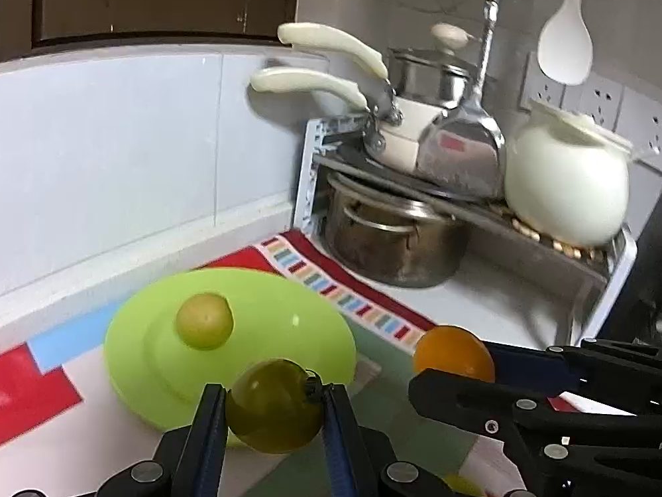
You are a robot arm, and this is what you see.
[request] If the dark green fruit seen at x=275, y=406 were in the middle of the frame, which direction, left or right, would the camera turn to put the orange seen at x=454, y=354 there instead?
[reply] right
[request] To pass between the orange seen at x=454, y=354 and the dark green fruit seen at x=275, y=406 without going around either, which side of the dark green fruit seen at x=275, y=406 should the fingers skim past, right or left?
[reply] right
